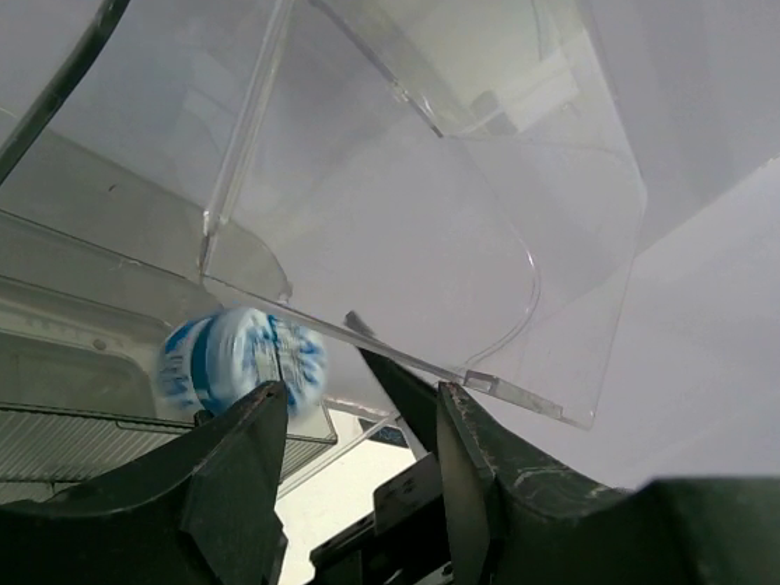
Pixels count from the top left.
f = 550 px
What is the remaining forward travel for the fingers to reach the roll seen at (242, 358)? Round it.
9 centimetres
Does the roll seen at (242, 358) lie on the left-hand or right-hand side of the gripper?
left
